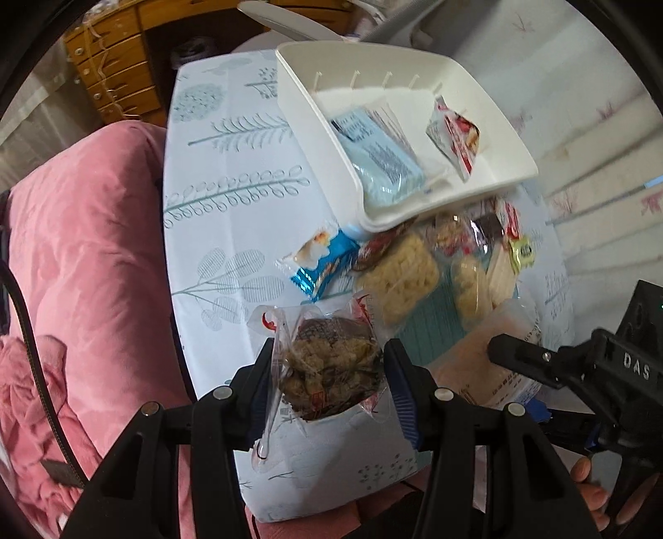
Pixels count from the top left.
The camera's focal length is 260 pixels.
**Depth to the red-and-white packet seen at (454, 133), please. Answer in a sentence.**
In camera coordinates, the red-and-white packet seen at (454, 133) has a depth of 27 cm.

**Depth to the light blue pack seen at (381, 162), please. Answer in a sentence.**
In camera coordinates, the light blue pack seen at (381, 162) has a depth of 24 cm.

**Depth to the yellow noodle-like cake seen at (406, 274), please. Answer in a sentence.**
In camera coordinates, the yellow noodle-like cake seen at (406, 274) has a depth of 24 cm.

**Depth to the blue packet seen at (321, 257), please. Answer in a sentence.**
In camera coordinates, the blue packet seen at (321, 257) has a depth of 22 cm.

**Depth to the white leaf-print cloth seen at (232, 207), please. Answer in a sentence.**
In camera coordinates, the white leaf-print cloth seen at (232, 207) has a depth of 24 cm.

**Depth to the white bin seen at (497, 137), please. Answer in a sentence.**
In camera coordinates, the white bin seen at (497, 137) has a depth of 29 cm.

